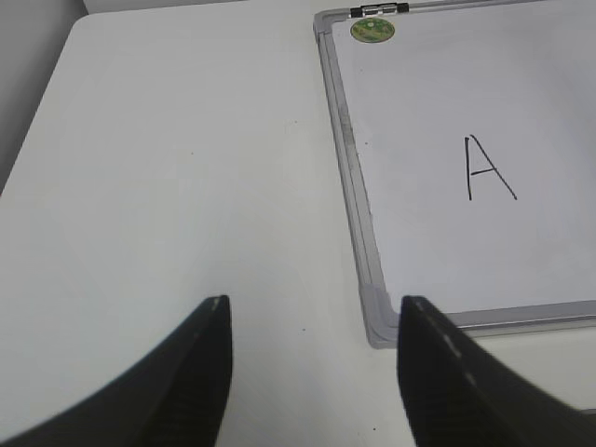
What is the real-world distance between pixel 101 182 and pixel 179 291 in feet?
0.528

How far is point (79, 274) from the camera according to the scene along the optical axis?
405 millimetres

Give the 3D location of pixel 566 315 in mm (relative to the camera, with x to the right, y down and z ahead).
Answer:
(202, 80, 348)

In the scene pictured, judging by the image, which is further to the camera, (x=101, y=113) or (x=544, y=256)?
(x=101, y=113)

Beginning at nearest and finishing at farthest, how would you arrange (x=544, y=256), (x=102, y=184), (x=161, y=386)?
1. (x=161, y=386)
2. (x=544, y=256)
3. (x=102, y=184)

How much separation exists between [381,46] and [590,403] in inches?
17.03

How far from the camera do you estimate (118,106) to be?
54.1cm

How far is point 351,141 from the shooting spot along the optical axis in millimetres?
477

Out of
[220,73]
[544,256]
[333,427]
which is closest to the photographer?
[333,427]

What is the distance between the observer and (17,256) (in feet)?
1.382

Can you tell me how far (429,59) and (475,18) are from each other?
106 millimetres

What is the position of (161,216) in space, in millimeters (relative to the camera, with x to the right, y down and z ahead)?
(-130, 8, 438)

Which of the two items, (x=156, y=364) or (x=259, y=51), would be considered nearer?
(x=156, y=364)

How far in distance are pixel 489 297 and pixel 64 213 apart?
15.42 inches

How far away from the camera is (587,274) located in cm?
36.9

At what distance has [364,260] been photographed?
1.279 ft

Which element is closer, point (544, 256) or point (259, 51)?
point (544, 256)

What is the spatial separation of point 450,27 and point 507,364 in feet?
1.394

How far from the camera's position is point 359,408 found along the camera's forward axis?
322mm

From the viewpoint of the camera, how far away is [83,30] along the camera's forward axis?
2.125 ft

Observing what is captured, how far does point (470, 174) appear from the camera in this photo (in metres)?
0.437

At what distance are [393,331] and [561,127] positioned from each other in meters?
0.287

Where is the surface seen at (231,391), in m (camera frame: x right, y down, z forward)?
(-0.049, 0.133, 0.335)
